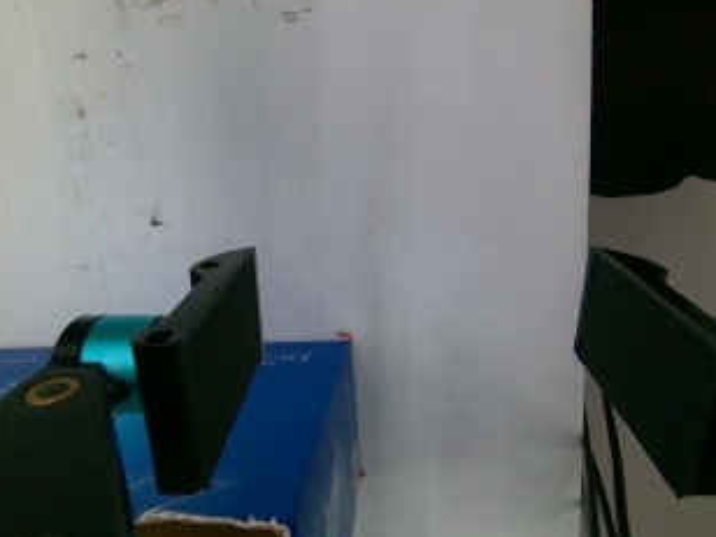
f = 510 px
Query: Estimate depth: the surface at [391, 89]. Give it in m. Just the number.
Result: 0.285
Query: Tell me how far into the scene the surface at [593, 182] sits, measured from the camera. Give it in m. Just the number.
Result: 0.460
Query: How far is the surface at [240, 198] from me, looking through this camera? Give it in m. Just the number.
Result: 0.306
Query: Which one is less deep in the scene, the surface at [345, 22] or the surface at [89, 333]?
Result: surface at [89, 333]
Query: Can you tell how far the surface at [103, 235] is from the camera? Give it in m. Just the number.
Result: 0.320
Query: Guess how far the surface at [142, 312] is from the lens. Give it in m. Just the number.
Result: 0.335
